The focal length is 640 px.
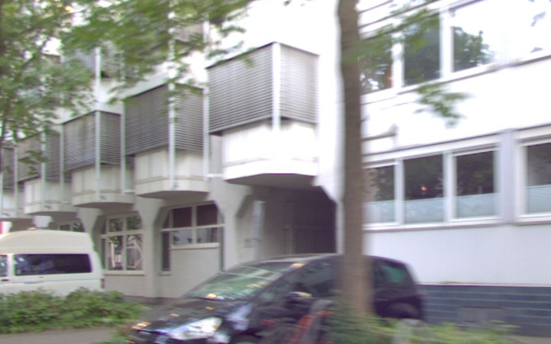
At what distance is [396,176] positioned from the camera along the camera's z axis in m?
13.4

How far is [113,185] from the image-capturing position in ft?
74.4

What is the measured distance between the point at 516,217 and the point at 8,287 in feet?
44.6

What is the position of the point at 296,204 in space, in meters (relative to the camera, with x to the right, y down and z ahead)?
(0.62, 0.92, 18.63)

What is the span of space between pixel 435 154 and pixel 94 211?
15.9m

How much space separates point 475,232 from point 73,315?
9.46 meters

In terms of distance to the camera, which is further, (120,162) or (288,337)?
(120,162)

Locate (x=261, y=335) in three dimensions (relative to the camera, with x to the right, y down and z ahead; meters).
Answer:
(-0.14, 1.60, 6.47)

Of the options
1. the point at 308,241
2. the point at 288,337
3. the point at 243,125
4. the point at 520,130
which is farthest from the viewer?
the point at 308,241

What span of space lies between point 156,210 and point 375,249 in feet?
32.4

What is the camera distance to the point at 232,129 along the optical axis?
16410 millimetres

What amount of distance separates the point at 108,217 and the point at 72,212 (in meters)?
2.53

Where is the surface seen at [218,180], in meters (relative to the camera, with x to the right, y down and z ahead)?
(-1.57, 0.27, 18.95)

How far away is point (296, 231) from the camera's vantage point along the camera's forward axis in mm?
18581

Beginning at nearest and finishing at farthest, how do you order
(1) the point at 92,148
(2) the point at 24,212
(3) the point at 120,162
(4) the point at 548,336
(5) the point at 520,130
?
(4) the point at 548,336 → (5) the point at 520,130 → (3) the point at 120,162 → (1) the point at 92,148 → (2) the point at 24,212

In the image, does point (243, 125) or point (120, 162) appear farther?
point (120, 162)

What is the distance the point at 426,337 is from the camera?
5.88 metres

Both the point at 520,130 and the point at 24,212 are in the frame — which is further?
the point at 24,212

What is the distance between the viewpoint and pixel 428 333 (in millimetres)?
6408

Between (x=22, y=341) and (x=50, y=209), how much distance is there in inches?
515

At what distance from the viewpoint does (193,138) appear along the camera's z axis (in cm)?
1910

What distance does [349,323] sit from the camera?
611 centimetres

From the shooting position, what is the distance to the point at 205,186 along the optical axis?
19231 millimetres
